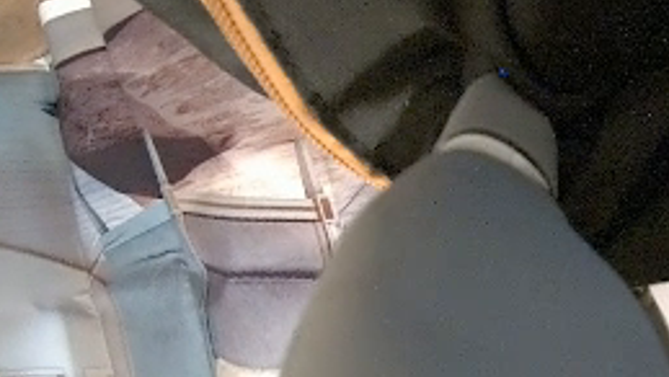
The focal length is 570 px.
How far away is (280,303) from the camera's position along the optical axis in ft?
1.989

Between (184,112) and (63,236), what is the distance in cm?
34.2

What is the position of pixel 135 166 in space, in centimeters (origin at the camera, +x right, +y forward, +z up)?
(-19.8, 73.2, 1.5)

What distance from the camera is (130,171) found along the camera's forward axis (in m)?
0.739

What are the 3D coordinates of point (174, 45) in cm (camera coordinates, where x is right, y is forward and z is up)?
(-13.4, 63.5, 11.8)

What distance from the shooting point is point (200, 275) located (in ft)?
2.278

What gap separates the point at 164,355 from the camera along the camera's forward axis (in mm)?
784

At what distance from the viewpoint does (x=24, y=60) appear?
3.021ft

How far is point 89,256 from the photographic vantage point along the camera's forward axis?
89.2cm

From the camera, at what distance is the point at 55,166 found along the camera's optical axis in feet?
2.953

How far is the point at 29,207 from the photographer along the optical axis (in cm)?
88.1

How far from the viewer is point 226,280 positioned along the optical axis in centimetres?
62.8

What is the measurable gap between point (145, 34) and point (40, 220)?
339mm

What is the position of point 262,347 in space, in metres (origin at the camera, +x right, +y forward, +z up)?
(-0.067, 0.620, -0.150)
